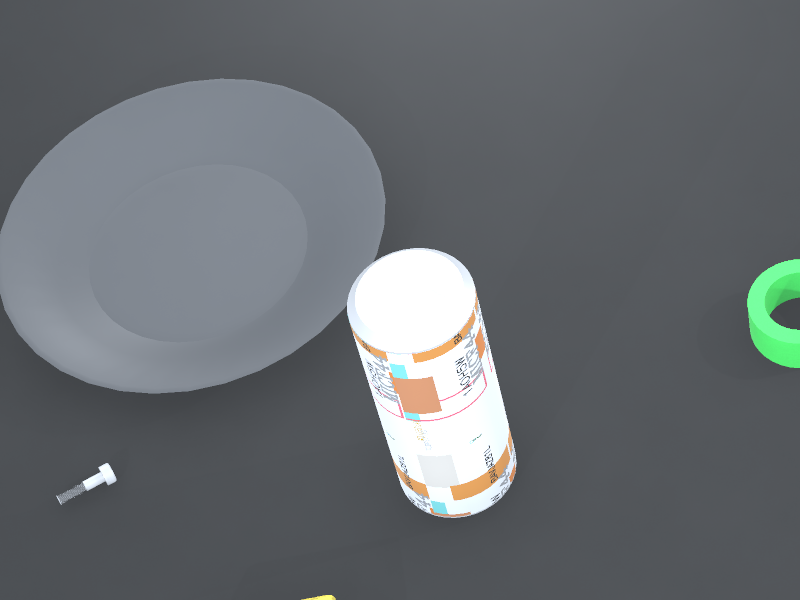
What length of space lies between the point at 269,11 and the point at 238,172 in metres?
0.11

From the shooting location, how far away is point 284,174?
122.0 centimetres

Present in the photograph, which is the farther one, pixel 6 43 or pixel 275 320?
pixel 6 43

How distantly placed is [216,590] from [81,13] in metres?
0.38

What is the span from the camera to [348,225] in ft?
3.88

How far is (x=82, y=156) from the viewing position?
1.24 meters

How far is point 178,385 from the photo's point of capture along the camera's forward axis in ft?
3.72

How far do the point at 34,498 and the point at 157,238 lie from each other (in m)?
0.15

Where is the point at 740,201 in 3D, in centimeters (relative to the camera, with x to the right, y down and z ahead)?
(16.1, -4.7, 116.9)

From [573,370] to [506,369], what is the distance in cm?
3.1

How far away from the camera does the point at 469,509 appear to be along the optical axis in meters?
1.08

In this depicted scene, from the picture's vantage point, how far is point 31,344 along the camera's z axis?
3.814 ft

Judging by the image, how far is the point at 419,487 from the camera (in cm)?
107.3

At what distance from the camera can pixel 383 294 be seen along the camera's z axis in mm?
1001

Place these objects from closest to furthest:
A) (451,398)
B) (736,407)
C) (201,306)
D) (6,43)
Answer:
(451,398) → (736,407) → (201,306) → (6,43)

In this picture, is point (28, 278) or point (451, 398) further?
point (28, 278)

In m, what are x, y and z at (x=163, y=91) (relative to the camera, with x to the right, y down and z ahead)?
(-0.120, -0.105, 1.246)
